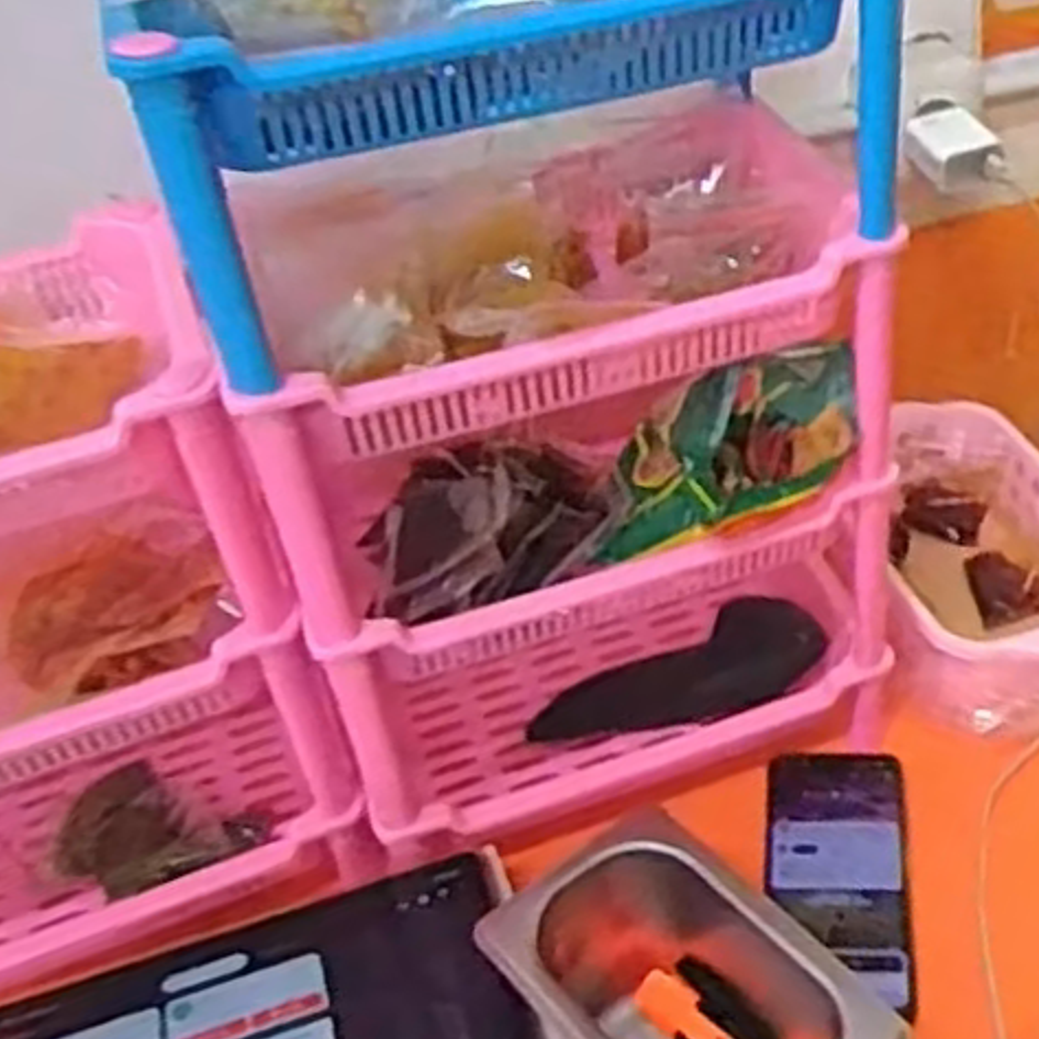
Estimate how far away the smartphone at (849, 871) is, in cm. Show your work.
Opposite edges: (886, 753), (904, 1019)
True size across the line of sight ~ 14.6 cm
Size in pixels = sqrt((904 - 886)**2 + (1019 - 753)**2) = 267 px
Focal length ~ 1370 px
Depth = focal length * true size / size in pixels = 1370 * 14.6 / 267 = 74.9 cm
